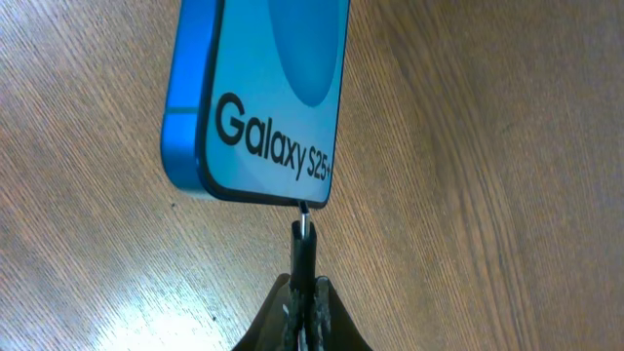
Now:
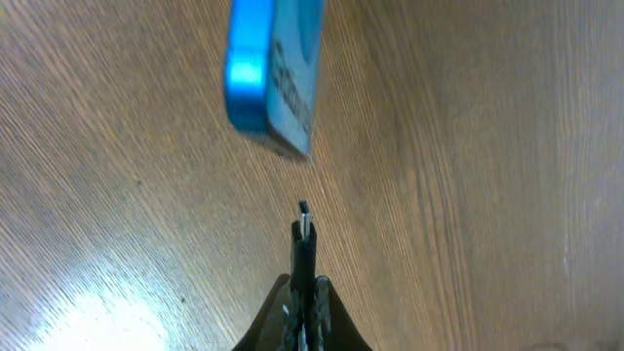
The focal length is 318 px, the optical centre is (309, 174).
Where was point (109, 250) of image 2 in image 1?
[148, 266]
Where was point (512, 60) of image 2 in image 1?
[577, 64]
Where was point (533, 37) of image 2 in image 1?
[606, 34]
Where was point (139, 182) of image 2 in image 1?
[173, 204]
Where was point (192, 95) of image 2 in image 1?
hidden
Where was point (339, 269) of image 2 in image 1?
[374, 295]
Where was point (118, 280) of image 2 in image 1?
[155, 295]
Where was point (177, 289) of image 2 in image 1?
[209, 307]
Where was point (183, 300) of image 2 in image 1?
[215, 319]
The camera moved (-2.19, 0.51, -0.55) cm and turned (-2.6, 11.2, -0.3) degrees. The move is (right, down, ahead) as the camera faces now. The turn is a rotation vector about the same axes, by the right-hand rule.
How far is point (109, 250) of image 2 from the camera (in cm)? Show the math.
In image 1: (148, 266)
Lens distortion: small
Corrected for the turn = (148, 266) rotated by (2.6, -11.2, 0.3) degrees = (62, 260)
Parallax in x = 62 - 109 = -47 px
Pixels from centre = 62 - 309 = -247 px
Depth = (focal length * move right - pixels from centre * move ahead) / parallax = (318 * (-2.19) - (-247) * (-0.55)) / (-47) = (-696.42 - 135.85) / (-47) = -832.27 / (-47) = 17.7 cm
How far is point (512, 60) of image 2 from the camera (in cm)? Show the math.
In image 1: (577, 64)
Lens distortion: small
Corrected for the turn = (577, 64) rotated by (2.6, -11.2, 0.3) degrees = (488, 64)
Parallax in x = 488 - 512 = -24 px
Pixels from centre = 488 - 309 = 179 px
Depth = (focal length * move right - pixels from centre * move ahead) / parallax = (318 * (-2.19) - 179 * (-0.55)) / (-24) = (-696.42 - (-98.45)) / (-24) = -597.97 / (-24) = 24.9 cm
